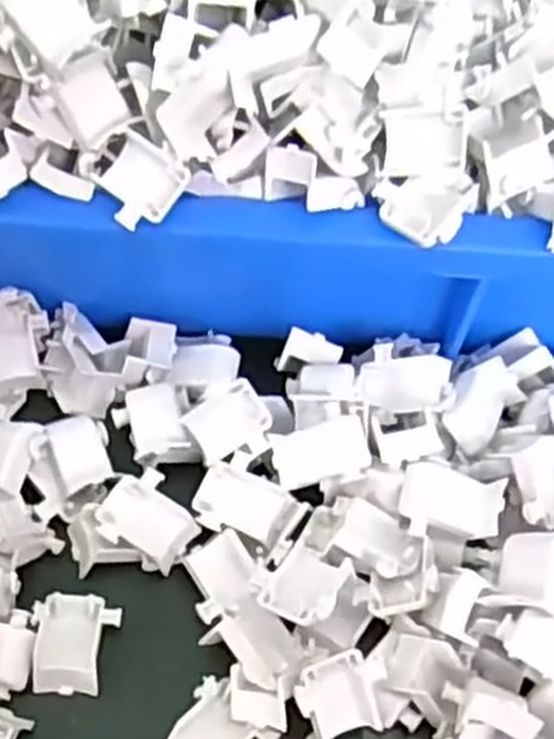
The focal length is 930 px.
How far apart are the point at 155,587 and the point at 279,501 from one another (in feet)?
0.175

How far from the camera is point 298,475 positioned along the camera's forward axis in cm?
33.1

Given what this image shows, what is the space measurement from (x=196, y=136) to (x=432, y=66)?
0.270 ft

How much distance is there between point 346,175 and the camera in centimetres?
31.9

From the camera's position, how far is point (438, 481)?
323 millimetres

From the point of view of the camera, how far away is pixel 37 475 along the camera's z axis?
33.0 centimetres

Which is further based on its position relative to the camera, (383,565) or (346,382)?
(346,382)

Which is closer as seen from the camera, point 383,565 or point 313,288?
point 383,565

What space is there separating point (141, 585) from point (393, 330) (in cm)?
14.3

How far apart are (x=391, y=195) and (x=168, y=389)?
10.7 cm

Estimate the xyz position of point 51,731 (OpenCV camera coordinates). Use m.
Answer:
(-0.073, 0.117, 0.284)

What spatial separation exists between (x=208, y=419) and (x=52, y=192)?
3.66 inches

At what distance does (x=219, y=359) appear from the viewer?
0.360m

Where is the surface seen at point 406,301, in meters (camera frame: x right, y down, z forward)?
(0.050, -0.025, 0.370)

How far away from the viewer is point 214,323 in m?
0.374

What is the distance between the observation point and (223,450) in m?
0.329

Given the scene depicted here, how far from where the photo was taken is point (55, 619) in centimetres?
30.1

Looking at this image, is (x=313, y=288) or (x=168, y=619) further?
(x=313, y=288)

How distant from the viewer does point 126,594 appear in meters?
0.311

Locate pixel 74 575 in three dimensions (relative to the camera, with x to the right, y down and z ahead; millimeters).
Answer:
(-71, 72, 317)

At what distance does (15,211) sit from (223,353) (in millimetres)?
95
